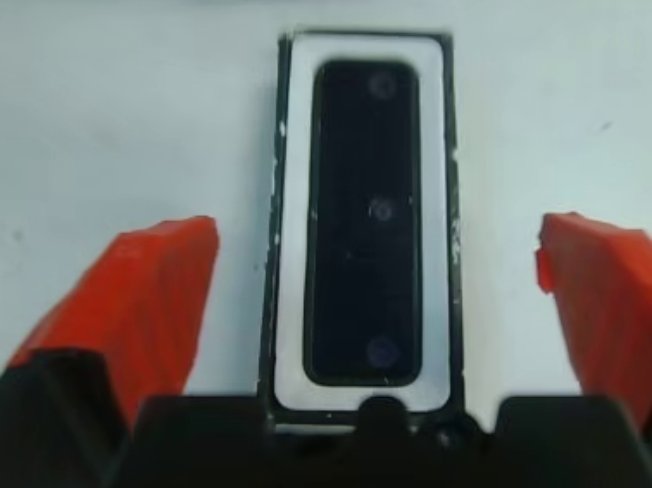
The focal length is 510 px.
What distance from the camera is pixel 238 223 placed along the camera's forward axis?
15.7cm

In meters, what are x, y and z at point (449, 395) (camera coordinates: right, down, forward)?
(0.030, 0.036, 0.120)

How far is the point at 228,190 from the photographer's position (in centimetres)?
16.1

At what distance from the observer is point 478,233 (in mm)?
154

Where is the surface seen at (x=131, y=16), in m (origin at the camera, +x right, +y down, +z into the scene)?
(-0.064, -0.075, 0.182)

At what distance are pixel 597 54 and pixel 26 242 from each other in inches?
7.39

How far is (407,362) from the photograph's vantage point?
0.401 ft

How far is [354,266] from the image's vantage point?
0.431 feet

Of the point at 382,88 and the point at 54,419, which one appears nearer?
the point at 54,419

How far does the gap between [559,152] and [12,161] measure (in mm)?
168

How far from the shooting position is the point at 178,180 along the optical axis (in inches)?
6.40

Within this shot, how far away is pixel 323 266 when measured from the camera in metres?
0.132

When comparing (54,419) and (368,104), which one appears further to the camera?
(368,104)

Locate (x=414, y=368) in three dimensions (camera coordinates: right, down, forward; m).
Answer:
(0.022, 0.030, 0.122)

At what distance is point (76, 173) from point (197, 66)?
5.0 centimetres

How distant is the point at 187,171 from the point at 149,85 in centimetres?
3.3

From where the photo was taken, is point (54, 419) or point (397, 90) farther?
point (397, 90)

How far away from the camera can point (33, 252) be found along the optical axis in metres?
0.157

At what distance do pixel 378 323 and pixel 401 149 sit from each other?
4.9cm

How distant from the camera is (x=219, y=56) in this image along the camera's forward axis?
17.6 centimetres
